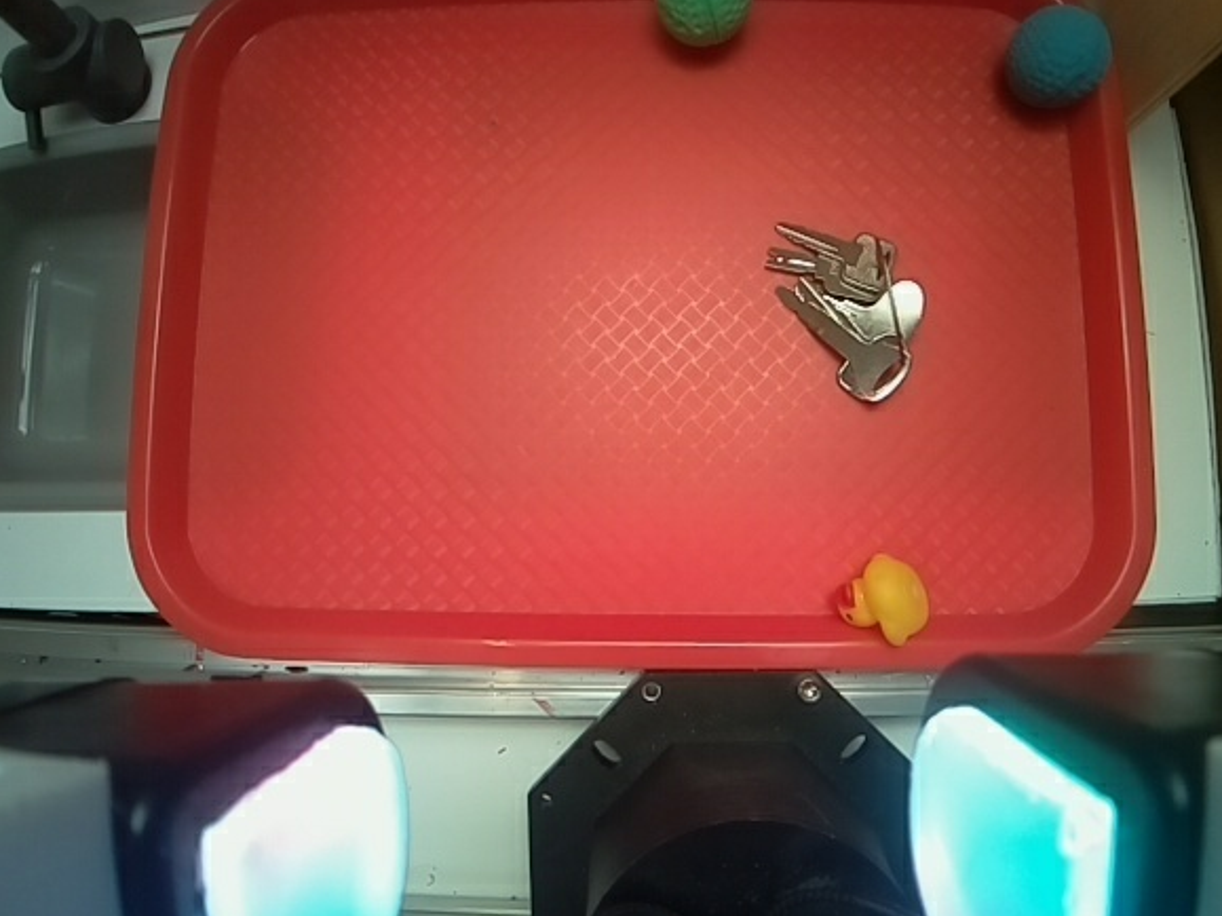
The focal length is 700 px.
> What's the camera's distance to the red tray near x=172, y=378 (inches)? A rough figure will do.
roughly 11in
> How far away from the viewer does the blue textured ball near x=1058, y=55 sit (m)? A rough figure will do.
roughly 0.25m
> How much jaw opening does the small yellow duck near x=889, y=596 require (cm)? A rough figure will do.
roughly 3cm
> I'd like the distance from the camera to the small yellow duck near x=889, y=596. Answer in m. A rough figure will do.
roughly 0.25m
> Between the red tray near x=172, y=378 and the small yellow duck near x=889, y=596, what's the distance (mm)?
roughly 288mm
